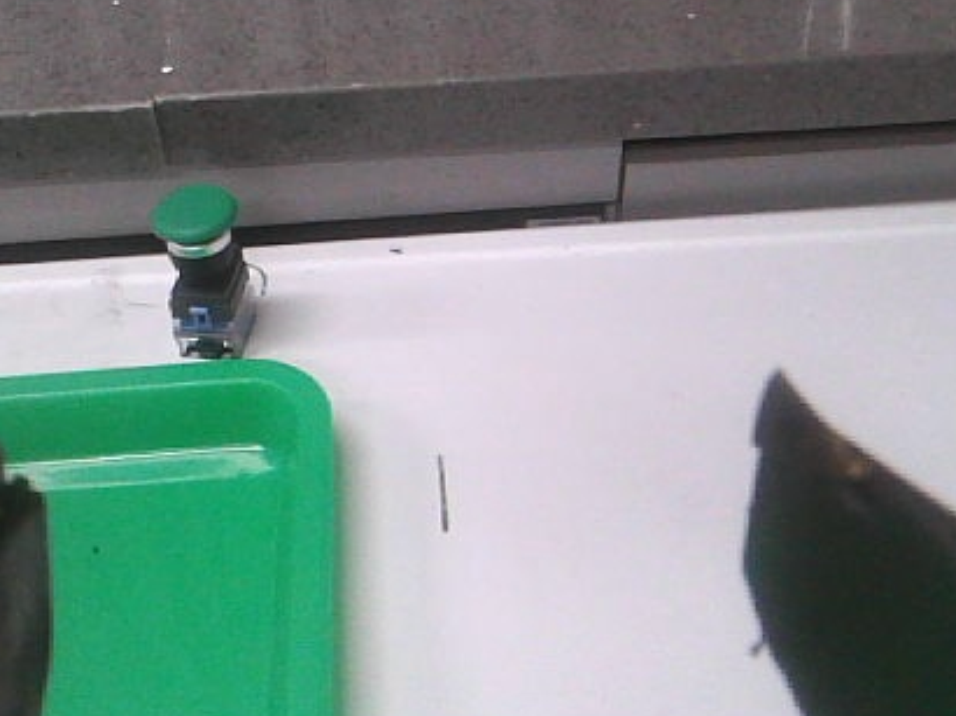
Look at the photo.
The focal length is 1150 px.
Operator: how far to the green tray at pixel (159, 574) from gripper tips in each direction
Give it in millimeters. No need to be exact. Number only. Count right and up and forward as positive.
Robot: (-81, -211, 254)
